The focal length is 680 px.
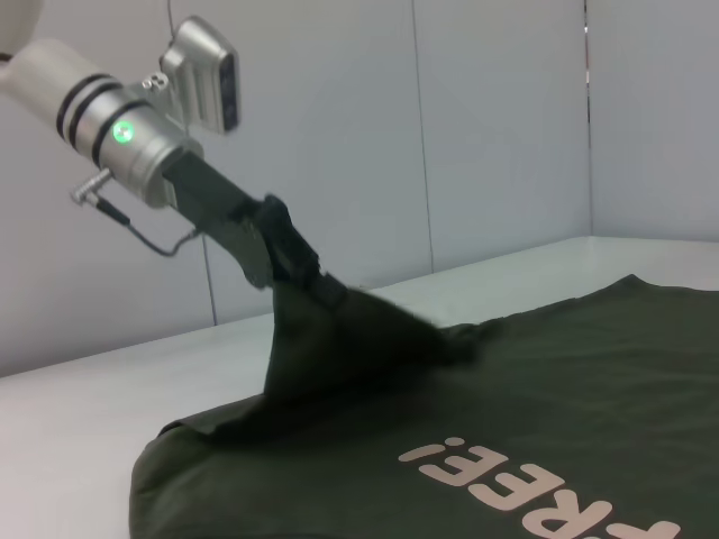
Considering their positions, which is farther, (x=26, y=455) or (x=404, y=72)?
(x=404, y=72)

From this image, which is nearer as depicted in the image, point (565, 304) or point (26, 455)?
point (26, 455)

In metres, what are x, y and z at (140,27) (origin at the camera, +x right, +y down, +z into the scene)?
(-0.275, -0.299, 0.839)

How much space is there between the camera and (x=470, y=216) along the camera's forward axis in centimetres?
116.4

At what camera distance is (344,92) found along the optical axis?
100.4cm

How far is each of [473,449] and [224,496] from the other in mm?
165

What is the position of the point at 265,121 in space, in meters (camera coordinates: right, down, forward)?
(-0.139, -0.208, 0.941)

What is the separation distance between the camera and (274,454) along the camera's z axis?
0.477 metres

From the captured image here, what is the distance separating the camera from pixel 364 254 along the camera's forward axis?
1054mm

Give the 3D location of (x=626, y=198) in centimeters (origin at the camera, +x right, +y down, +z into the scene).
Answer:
(47.0, -13.4, 124.0)

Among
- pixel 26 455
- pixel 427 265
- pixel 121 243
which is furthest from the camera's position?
pixel 427 265

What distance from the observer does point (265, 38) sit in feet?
3.044

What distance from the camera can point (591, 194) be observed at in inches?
51.50

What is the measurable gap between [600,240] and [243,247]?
89.7cm

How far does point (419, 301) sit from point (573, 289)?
202mm

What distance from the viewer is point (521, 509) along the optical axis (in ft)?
1.250

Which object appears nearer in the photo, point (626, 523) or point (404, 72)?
point (626, 523)

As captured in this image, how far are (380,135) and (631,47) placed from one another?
0.489 meters

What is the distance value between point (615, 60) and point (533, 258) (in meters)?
0.394

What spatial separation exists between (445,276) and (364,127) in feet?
0.866

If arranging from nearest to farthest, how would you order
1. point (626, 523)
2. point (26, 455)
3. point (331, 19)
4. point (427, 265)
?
point (626, 523), point (26, 455), point (331, 19), point (427, 265)

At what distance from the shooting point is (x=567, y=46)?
4.073ft

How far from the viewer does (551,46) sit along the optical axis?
122.0 cm
